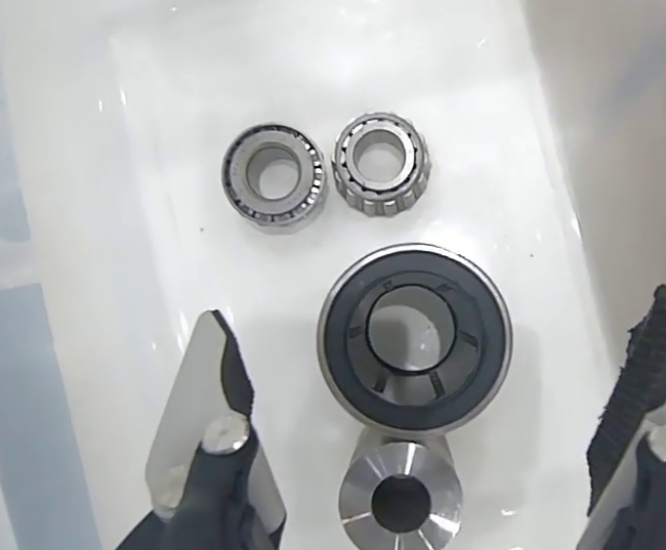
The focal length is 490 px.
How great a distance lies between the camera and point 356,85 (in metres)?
0.203

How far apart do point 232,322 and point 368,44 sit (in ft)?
0.408

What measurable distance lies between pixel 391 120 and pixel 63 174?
0.131 metres

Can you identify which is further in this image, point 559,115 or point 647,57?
point 559,115

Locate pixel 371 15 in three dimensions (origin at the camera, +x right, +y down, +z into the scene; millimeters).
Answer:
(15, -106, 204)

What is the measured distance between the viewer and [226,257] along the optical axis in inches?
8.13

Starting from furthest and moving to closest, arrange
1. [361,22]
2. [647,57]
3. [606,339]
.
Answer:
[361,22], [606,339], [647,57]

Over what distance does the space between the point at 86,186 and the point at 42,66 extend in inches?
1.95

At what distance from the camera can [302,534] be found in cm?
19.4

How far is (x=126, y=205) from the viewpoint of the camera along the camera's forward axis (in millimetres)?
213

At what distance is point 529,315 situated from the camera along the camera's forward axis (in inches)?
7.29

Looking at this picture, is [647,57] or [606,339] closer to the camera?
[647,57]

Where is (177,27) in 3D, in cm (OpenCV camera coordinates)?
(-6.3, -10.1, 21.6)

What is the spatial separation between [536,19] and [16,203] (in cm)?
19.5

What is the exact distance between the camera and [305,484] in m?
0.195

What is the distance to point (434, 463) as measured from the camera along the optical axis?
0.460 ft

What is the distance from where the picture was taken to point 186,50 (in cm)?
21.5

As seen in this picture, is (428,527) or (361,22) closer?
(428,527)

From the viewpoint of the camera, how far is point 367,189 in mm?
186

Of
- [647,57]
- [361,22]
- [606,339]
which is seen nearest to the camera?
[647,57]

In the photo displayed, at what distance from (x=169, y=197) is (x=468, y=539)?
18.2 cm

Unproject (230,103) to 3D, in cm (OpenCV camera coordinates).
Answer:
(-4.1, -6.9, 21.1)

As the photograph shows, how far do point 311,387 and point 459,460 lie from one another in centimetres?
6.6
